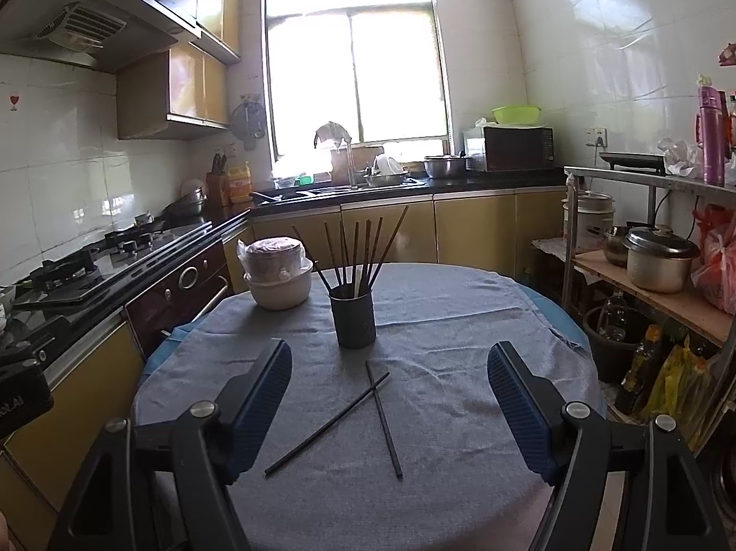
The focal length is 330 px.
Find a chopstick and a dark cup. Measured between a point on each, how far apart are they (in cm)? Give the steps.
Chopstick: pixel (293, 453), depth ~ 35.1 cm
Dark cup: pixel (352, 313), depth ~ 57.1 cm
Difference across the image ~ 16.1 cm
Depth difference = 57.1 - 35.1 = 22.0 cm
Straight-line distance = sqrt(difference across the image**2 + depth difference**2) = sqrt(16.1**2 + 22.0**2) = 27.3 cm
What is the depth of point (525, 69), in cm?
184.1
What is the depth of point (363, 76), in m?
1.876
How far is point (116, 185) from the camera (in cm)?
108.6
